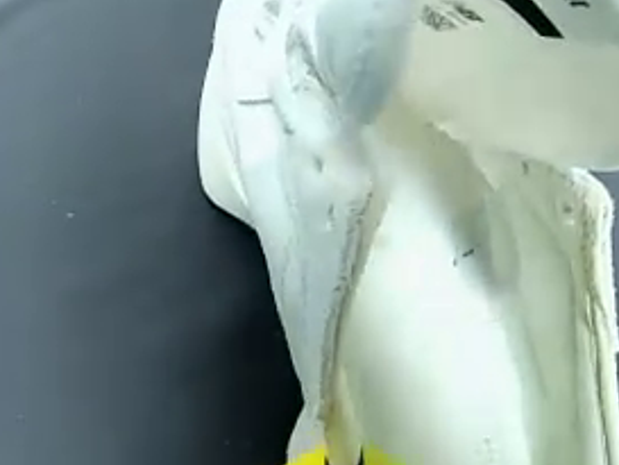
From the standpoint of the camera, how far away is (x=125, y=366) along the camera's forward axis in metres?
0.174

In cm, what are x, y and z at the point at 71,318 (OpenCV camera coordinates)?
(-10.0, 3.4, 18.0)

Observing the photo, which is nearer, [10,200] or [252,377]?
[252,377]

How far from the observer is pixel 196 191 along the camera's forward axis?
204 millimetres

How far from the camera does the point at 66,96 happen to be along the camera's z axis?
0.724 ft

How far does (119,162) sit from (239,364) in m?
0.107

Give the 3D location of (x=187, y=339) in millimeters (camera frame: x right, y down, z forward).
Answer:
(-48, 41, 180)

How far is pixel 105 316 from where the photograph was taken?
0.595 feet

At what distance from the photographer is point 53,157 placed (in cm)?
20.7

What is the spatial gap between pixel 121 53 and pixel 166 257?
122 mm

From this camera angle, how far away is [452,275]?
6.14 inches

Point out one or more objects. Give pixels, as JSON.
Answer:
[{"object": "shoe", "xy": [420, 300]}, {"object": "tongue", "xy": [509, 3]}]

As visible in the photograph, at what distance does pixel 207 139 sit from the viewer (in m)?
0.199

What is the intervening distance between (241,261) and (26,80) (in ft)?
0.547

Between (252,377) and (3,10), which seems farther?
(3,10)

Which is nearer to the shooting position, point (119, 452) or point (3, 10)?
point (119, 452)

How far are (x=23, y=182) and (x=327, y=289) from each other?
0.176m

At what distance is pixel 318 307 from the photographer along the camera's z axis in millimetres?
110
